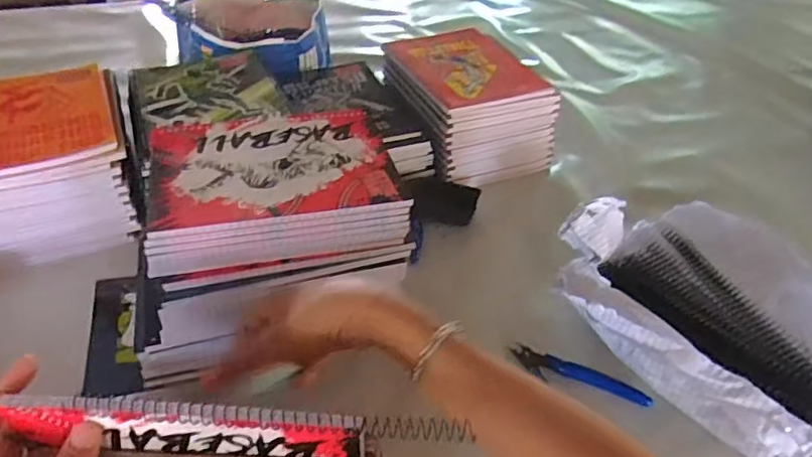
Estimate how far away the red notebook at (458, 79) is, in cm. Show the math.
Edges: (382, 46), (553, 92)
True size ≈ 22.4 cm
Size in pixels = sqrt((553 - 382)^2 + (92 - 46)^2) = 177 px
Focal length ≈ 590 px
Distance from the camera = focal length * true size / size in pixels = 590 * 22.4 / 177 = 74.7 cm
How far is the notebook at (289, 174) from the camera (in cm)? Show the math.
Edges: (145, 194), (388, 155)
True size ≈ 20.8 cm
Size in pixels = sqrt((388 - 145)^2 + (194 - 155)^2) = 246 px
Distance from the camera = focal length * true size / size in pixels = 590 * 20.8 / 246 = 49.9 cm
